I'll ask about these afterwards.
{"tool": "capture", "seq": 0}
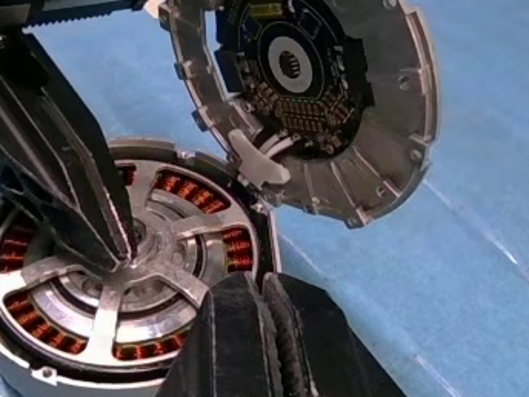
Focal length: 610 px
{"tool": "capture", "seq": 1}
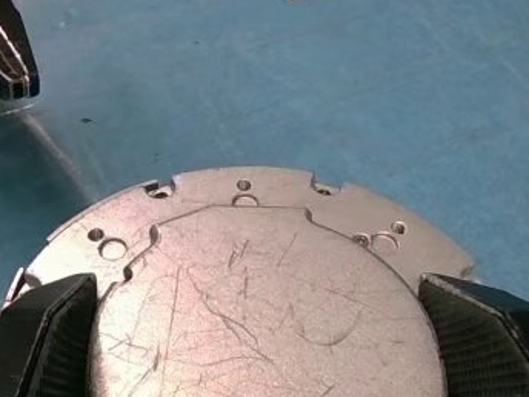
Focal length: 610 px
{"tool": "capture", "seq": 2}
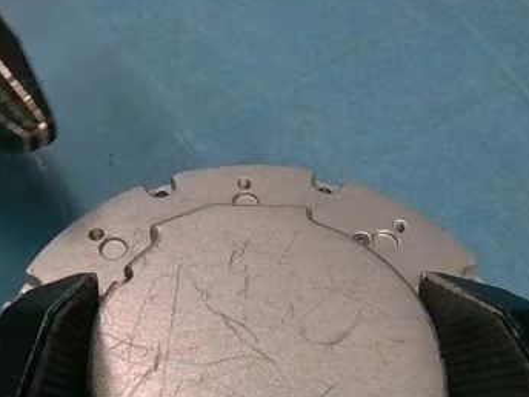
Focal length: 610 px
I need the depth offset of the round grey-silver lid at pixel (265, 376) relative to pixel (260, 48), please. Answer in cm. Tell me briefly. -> Estimated -11.6 cm.
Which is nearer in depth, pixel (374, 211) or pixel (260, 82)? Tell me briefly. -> Pixel (374, 211), it seems.
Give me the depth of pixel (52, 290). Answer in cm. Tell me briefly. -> Its depth is about 8.7 cm.
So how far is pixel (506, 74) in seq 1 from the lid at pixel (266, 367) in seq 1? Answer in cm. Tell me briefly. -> Around 18.3 cm, point to point.
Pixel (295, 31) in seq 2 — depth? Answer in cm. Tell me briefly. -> The camera is 20.8 cm from pixel (295, 31) in seq 2.
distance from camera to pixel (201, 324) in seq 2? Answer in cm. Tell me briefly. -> Estimated at 9.0 cm.
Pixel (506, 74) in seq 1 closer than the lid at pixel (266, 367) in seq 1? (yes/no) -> No.
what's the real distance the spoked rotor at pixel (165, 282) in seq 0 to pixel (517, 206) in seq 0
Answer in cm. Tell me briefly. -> They're about 16.5 cm apart.
